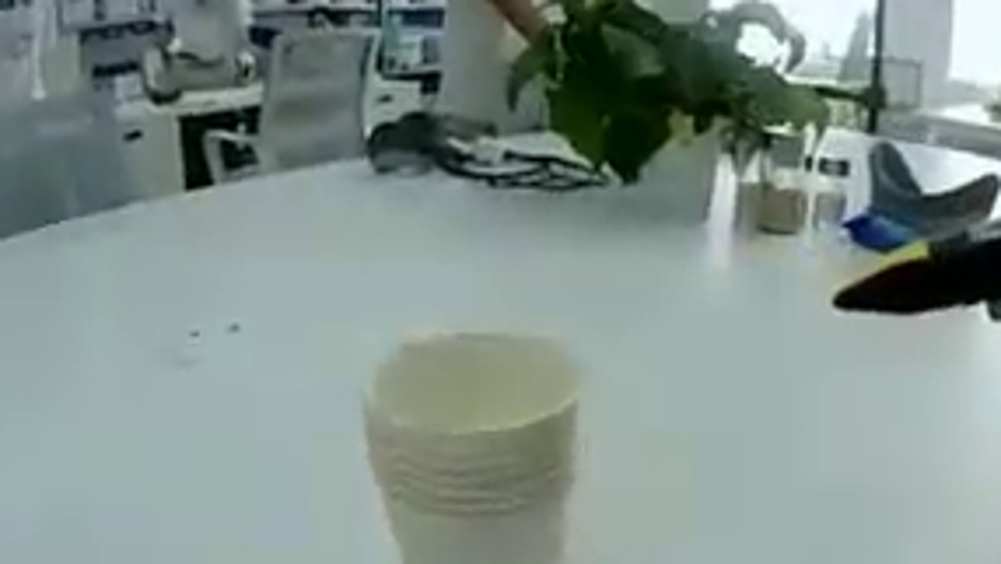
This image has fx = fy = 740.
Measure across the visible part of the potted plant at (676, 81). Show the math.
Actual size ~ 30.6 cm
Edges: (563, 1), (765, 145)
Size in the image = sqrt((765 - 563)**2 + (145 - 1)**2) = 248 px
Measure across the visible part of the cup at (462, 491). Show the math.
Actual size ~ 6.1 cm
Edges: (380, 485), (565, 499)
Size in the image = sqrt((565 - 380)**2 + (499 - 485)**2) = 186 px
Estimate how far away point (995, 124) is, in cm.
323.7
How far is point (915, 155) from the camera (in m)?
1.650
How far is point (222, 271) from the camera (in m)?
0.684
